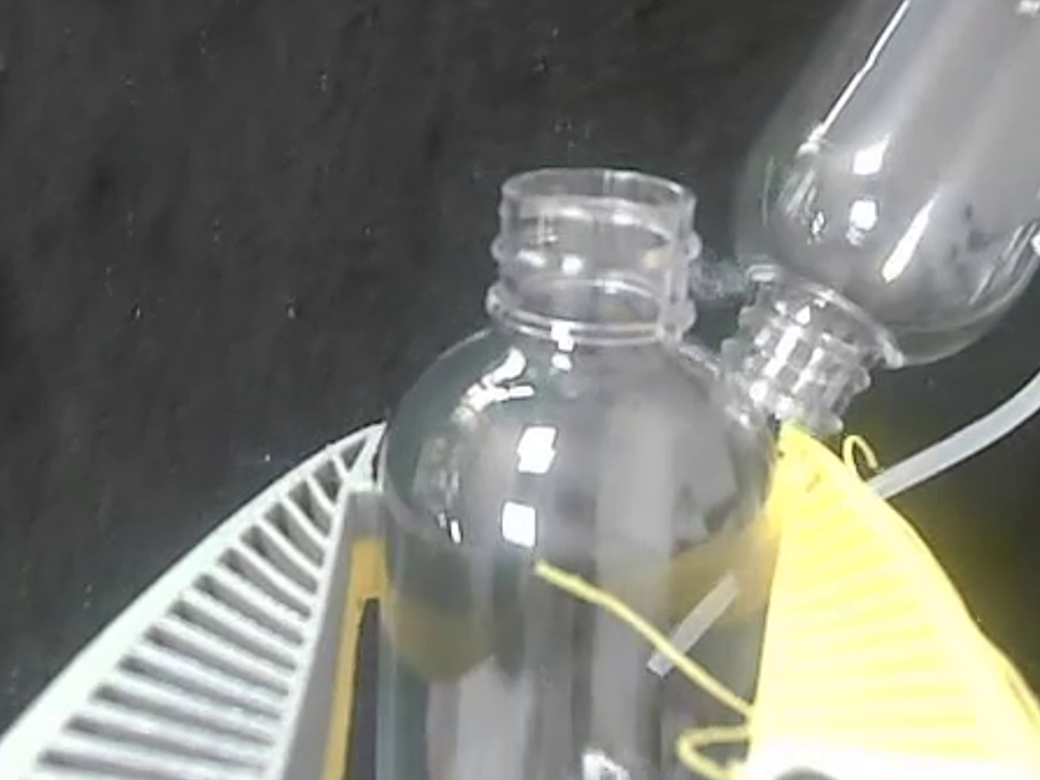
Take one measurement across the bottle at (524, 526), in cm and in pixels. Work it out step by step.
Physical span ~ 4.0 cm
Endpoints: (383, 524), (765, 530)
Span in pixels = sqrt((765 - 383)**2 + (530 - 524)**2) = 382 px
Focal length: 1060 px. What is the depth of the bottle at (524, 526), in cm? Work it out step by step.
Distance from the camera = focal length * physical span / span in pixels = 1060 * 4.0 / 382 = 11.1 cm
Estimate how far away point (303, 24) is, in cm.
18.7
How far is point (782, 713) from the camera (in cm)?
8.8
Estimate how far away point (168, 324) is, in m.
0.177
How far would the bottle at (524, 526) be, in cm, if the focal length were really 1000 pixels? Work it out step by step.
Distance from the camera = focal length * physical span / span in pixels = 1000 * 4.0 / 382 = 10.5 cm
